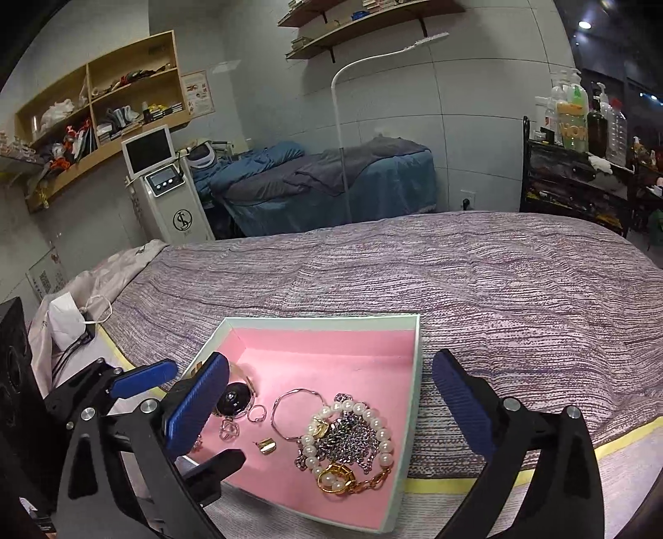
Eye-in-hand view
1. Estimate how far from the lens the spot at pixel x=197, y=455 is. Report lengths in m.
Around 0.166 m.
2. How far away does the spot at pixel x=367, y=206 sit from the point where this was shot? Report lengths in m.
0.903 m from the camera.
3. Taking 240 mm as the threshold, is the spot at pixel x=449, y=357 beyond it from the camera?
Nope.
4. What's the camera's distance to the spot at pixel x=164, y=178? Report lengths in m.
1.241 m or so.
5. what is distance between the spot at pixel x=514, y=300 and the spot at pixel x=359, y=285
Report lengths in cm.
The distance is about 18.4 cm.
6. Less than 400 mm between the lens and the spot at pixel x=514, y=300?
Yep.
